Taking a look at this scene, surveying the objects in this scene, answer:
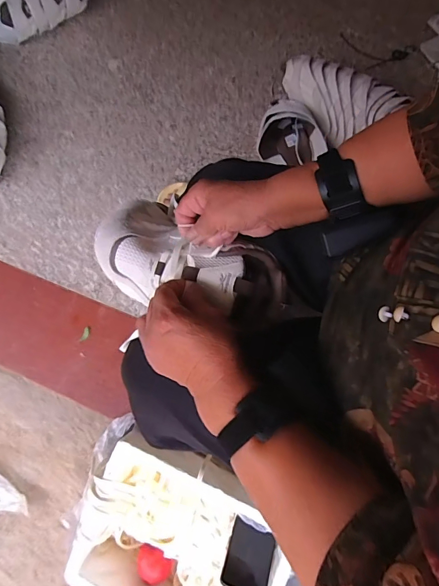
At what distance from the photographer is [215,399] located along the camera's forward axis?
332mm

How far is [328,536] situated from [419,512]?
92mm

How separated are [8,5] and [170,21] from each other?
1.478 feet

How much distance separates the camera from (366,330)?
1.105 feet

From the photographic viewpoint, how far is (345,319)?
362 millimetres

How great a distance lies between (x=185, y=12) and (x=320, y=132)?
621mm

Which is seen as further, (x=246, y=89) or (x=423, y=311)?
(x=246, y=89)

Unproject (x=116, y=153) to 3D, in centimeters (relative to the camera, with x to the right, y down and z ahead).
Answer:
(-26.6, -37.3, 99.1)

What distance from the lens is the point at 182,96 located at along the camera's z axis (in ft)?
3.249

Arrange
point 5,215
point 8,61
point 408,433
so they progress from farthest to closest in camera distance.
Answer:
1. point 8,61
2. point 5,215
3. point 408,433

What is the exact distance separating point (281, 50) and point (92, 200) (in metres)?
0.655

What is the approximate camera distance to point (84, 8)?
1.081 m

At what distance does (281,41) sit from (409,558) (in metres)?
1.134

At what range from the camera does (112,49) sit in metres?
1.070

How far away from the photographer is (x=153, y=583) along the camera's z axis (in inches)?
28.40

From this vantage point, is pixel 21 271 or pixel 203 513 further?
pixel 21 271

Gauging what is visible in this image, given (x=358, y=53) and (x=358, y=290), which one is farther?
(x=358, y=53)

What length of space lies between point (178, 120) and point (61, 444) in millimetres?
825

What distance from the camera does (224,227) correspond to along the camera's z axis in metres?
0.372

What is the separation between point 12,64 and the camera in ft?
3.631

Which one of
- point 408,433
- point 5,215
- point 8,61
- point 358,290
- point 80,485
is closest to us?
point 408,433

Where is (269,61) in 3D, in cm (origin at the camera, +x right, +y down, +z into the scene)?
(14.4, -65.4, 99.6)

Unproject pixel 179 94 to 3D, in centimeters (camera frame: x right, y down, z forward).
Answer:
(-10.3, -54.3, 99.1)
